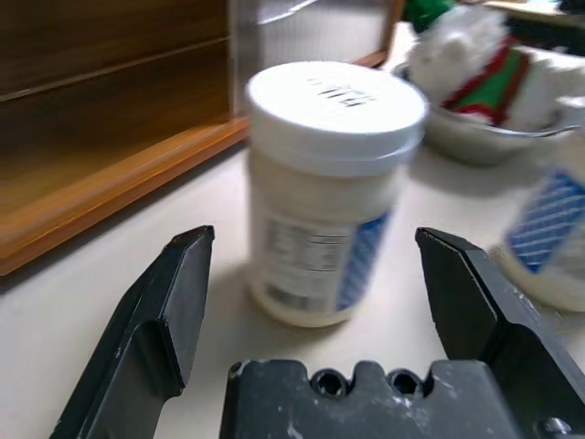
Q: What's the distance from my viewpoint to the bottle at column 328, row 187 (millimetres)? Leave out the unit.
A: 113
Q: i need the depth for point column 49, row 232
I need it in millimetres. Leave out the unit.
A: 176
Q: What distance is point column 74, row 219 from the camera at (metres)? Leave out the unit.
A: 0.184
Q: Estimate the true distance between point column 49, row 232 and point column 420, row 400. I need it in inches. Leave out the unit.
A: 7.3
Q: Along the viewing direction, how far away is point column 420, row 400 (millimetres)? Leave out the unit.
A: 57
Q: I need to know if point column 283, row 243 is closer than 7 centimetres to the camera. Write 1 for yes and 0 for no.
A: 0
